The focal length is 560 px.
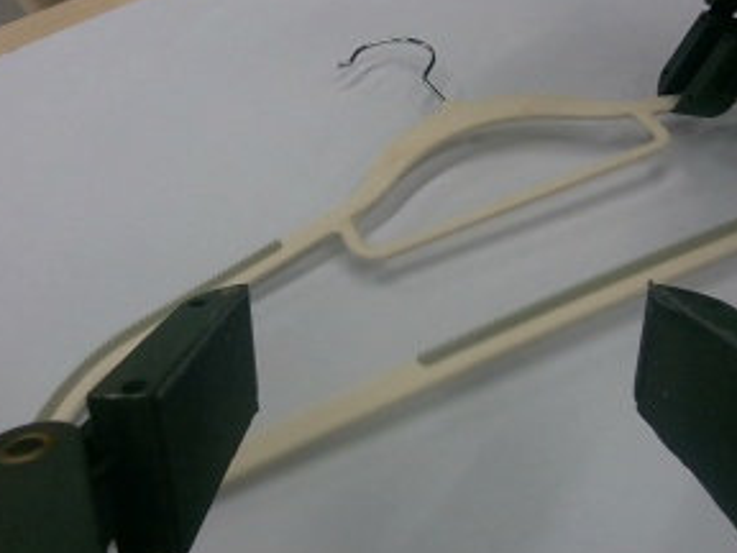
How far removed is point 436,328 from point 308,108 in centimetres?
15.6

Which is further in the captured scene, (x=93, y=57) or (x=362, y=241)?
(x=93, y=57)

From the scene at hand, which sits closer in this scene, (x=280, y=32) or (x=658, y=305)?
(x=658, y=305)

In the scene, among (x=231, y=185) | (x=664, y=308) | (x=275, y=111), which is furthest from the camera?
(x=275, y=111)

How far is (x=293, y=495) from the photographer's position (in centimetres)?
17.2

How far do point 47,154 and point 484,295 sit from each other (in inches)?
9.19

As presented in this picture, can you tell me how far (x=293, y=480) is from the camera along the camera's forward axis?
175 mm

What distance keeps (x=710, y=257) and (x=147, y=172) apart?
256mm

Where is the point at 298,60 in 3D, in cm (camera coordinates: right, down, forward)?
(-4.1, -12.9, 33.3)

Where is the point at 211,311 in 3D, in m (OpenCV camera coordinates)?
(-0.025, 0.006, 0.090)

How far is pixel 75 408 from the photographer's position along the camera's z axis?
0.641 feet

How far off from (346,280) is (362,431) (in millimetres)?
64

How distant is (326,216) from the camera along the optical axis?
0.810 ft

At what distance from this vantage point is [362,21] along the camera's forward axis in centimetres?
35.8

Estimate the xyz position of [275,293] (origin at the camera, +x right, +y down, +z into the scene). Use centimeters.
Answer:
(-3.6, 0.7, 22.2)

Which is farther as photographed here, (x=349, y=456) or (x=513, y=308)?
(x=513, y=308)

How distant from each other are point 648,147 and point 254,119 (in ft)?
0.653

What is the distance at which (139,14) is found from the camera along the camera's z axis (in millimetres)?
386

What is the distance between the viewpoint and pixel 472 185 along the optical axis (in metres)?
0.253

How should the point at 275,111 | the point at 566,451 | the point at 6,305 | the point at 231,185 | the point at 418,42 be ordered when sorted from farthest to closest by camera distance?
the point at 418,42 → the point at 275,111 → the point at 231,185 → the point at 6,305 → the point at 566,451

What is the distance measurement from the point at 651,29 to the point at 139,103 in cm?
30.4

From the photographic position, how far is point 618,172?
251 mm

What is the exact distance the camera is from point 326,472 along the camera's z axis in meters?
0.175
